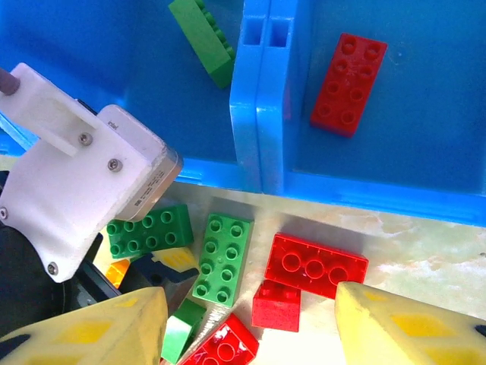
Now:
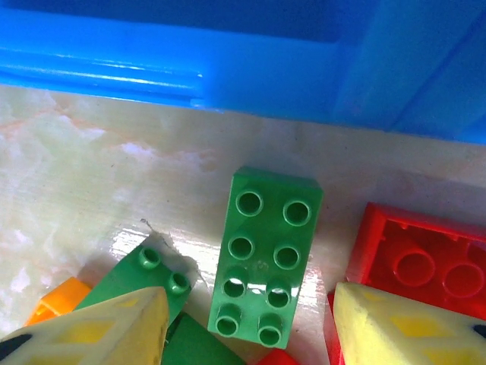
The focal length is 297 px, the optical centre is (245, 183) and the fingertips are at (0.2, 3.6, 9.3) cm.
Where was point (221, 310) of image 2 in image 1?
[199, 282]
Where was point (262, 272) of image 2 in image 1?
[220, 262]
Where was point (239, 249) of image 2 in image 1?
[209, 248]
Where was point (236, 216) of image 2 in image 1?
[209, 232]
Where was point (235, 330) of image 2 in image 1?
[205, 293]
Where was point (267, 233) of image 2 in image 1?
[223, 240]
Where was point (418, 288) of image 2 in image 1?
[295, 273]
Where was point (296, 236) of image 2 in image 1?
[236, 243]
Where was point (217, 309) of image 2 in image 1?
[197, 282]
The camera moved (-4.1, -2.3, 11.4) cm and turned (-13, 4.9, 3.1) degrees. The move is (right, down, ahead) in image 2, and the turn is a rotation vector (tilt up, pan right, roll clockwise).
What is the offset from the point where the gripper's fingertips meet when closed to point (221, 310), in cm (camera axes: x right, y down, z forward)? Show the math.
Match in image 1: (199, 282)
Lens distortion: small
With the camera's turn undone = (199, 282) rotated by (13, -4.9, -3.1) degrees = (179, 215)
Disparity in y = 215 − 310 = -95 px
Pixels from centre = 215 − 183 = 32 px
Depth = (focal length × move down − pixels from centre × move ahead) ÷ disparity = (297 × (-2.3) − 32 × 11.4) ÷ (-95) = (-683.1 − 364.8) ÷ (-95) = -1047.9 ÷ (-95) = 11.0 cm
Right of the camera = (x − centre x) × depth ÷ focal length = (221 − 245) × 11.0 ÷ 297 = -0.9 cm
Down from the camera = (y − centre y) × depth ÷ focal length = (310 − 183) × 11.0 ÷ 297 = 4.7 cm
From the fingertips = (right, down, depth) − fingertips = (-0.9, 4.7, 11.0) − (0.2, 3.6, 9.3) = (-1.1, 1.1, 1.7) cm
Between the fingers? maybe
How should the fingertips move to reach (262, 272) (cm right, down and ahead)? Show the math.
Match in image 1: (220, 262)
Lens distortion: small
With the camera's turn undone = (220, 262) rotated by (13, -4.9, -3.1) degrees = (198, 195)
Disparity in y = 195 − 272 = -77 px
Pixels from centre = 195 − 183 = 12 px
Depth = (focal length × move down − pixels from centre × move ahead) ÷ disparity = (297 × (-2.3) − 12 × 11.4) ÷ (-77) = (-683.1 − 136.8) ÷ (-77) = -819.9 ÷ (-77) = 10.6 cm
Right of the camera = (x − centre x) × depth ÷ focal length = (262 − 245) × 10.6 ÷ 297 = 0.6 cm
Down from the camera = (y − centre y) × depth ÷ focal length = (272 − 183) × 10.6 ÷ 297 = 3.2 cm
From the fingertips = (right, down, depth) − fingertips = (0.6, 3.2, 10.6) − (0.2, 3.6, 9.3) = (0.4, -0.4, 1.3) cm
Between the fingers? maybe
